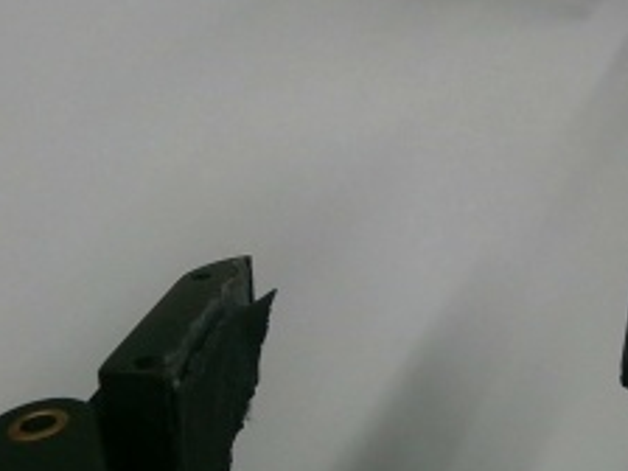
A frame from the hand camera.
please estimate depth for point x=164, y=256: The estimated depth of point x=164, y=256 from the camera is 18.3 cm.
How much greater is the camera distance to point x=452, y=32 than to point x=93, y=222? Relative to point x=93, y=222, point x=452, y=32 is further back by 5.6 cm.
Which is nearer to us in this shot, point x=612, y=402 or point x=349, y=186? Of the two, point x=612, y=402 and point x=349, y=186, the one nearest the camera is point x=612, y=402.
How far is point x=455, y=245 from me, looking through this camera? The distance from the camera to point x=455, y=245 comes out to 18.9 cm.
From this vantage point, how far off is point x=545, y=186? From where the picture was taken, point x=545, y=186 is about 20.3 cm away.
